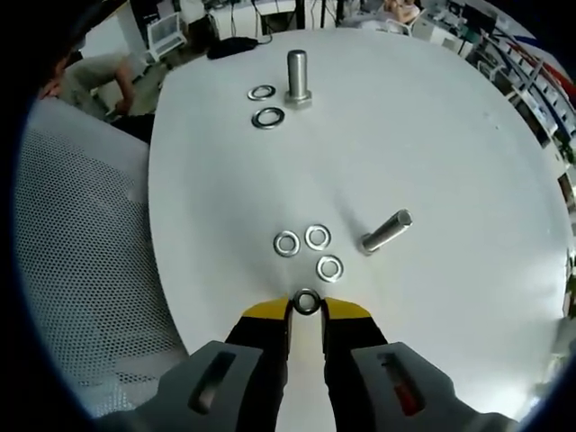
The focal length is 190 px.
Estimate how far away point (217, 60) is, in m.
0.266
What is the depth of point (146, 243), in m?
0.155
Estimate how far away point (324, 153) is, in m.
0.164
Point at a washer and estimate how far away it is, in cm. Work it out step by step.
Position in the image: (328, 258)
Opposite edges: (316, 269), (343, 269)
Apparent size = 343 - 316 = 27 px
True size ~ 1.9 cm
Depth = focal length * true size / apparent size = 190 * 1.9 / 27 = 13.4 cm
